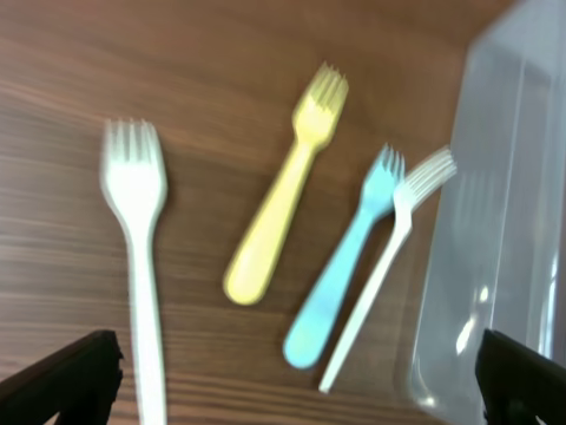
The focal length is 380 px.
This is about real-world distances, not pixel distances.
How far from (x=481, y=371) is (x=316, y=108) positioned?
19.9 centimetres

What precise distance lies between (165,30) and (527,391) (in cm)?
25.6

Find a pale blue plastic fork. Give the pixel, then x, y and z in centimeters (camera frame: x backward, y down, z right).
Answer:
(341, 266), at (-23.7, 3.3, 3.7)

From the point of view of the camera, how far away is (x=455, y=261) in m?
0.269

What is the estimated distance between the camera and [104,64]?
225mm

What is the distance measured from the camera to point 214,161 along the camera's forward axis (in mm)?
232

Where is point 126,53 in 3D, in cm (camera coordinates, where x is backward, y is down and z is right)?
(-23.0, -9.4, -9.3)

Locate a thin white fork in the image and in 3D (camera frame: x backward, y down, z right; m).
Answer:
(381, 265), at (-0.239, 0.033, 0.062)

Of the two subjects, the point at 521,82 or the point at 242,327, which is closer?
the point at 242,327

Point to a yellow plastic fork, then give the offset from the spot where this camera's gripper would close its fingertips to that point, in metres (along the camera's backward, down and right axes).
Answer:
(282, 201), offset (-0.136, -0.041, -0.003)

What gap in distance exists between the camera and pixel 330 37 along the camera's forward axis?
0.279 metres

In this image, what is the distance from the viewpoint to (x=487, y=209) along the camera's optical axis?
0.288 m

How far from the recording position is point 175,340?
0.204 m

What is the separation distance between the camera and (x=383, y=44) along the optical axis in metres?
0.293

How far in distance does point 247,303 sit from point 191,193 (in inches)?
2.80

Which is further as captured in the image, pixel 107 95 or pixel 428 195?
pixel 428 195

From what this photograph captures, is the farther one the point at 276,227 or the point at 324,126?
the point at 324,126

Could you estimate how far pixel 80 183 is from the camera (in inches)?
8.16

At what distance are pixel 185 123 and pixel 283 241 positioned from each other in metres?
0.092

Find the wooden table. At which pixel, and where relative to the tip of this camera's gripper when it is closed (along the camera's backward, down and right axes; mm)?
[18,71], offset (-115, -110, -145)

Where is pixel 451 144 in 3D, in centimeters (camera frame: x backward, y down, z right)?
(-29.1, -5.3, 13.1)

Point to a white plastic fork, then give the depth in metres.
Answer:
(136, 249), 0.201 metres
